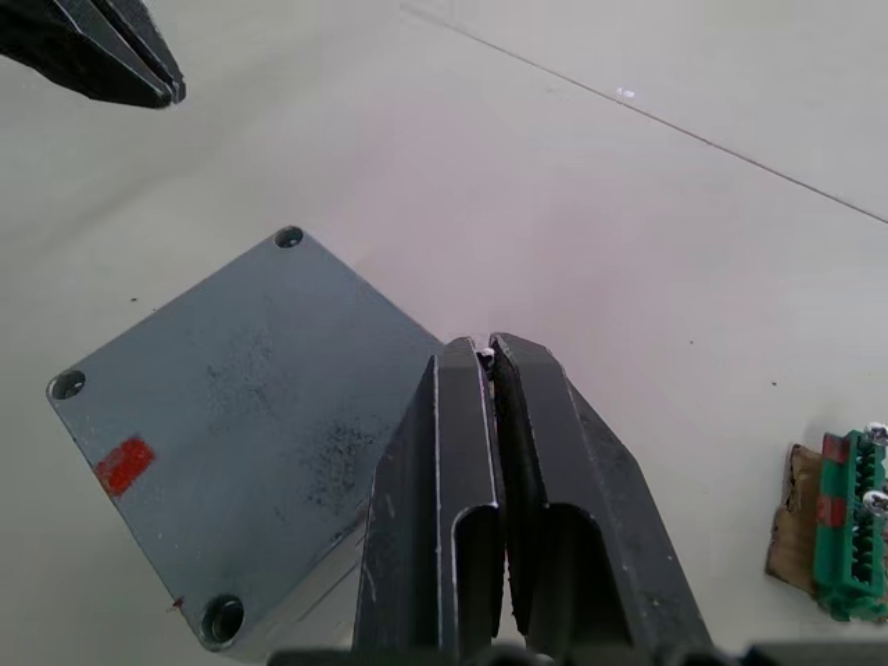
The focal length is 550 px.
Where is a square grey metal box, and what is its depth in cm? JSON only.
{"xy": [232, 423], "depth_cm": 11.1}
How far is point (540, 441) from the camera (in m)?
0.065
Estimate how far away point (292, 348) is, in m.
0.120
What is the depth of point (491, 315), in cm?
18.0
